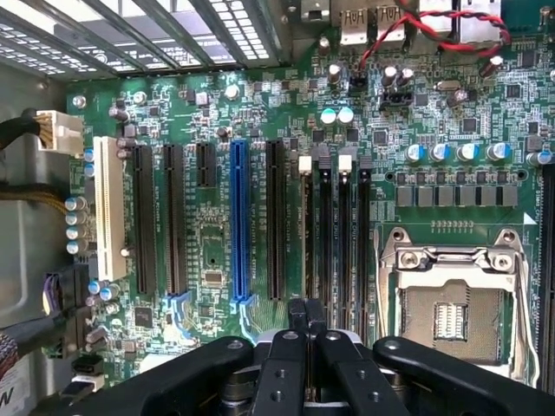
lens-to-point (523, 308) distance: 17.6 cm
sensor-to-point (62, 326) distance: 17.0 cm
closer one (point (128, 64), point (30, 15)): Point (30, 15)
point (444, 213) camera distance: 18.3 cm
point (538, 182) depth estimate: 17.5 cm
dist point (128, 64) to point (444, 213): 19.4 cm
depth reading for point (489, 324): 18.1 cm
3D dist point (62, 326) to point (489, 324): 22.3 cm
